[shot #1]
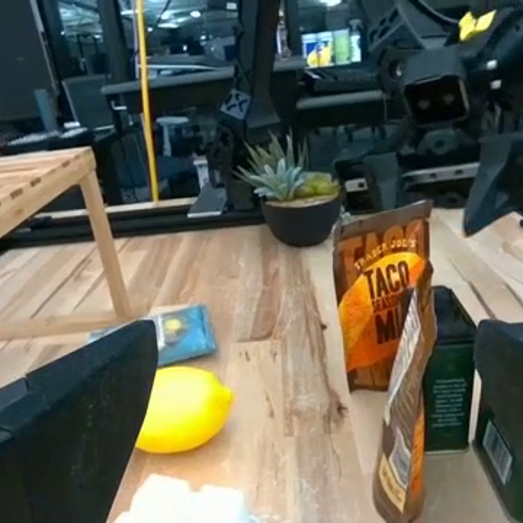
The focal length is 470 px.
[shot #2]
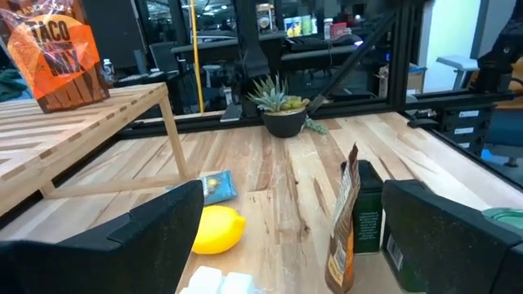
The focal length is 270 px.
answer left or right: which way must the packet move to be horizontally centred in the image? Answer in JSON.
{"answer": "right"}
